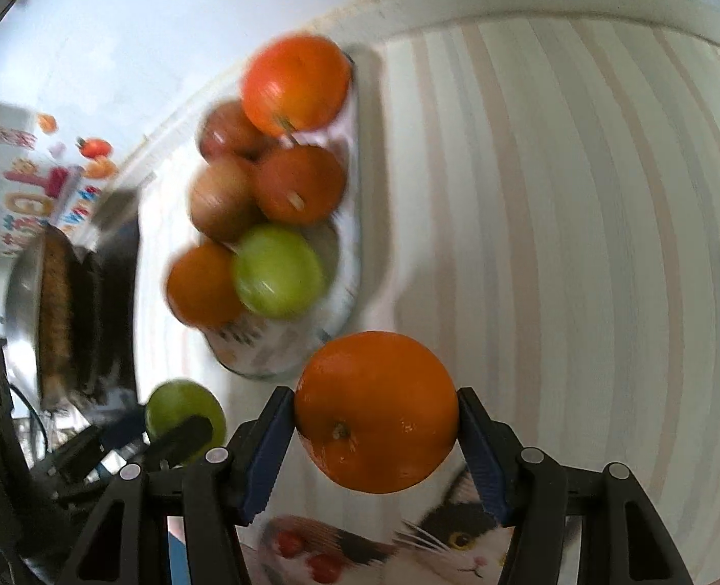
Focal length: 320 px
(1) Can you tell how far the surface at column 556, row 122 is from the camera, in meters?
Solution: I'd estimate 0.151 m.
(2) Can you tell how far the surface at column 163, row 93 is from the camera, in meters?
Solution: I'd estimate 0.253 m.
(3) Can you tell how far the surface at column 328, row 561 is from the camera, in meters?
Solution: I'd estimate 0.177 m.
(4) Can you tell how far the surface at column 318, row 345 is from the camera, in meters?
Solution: I'd estimate 0.178 m.
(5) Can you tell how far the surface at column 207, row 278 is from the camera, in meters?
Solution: I'd estimate 0.195 m.
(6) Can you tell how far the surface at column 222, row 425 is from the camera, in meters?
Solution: I'd estimate 0.167 m.
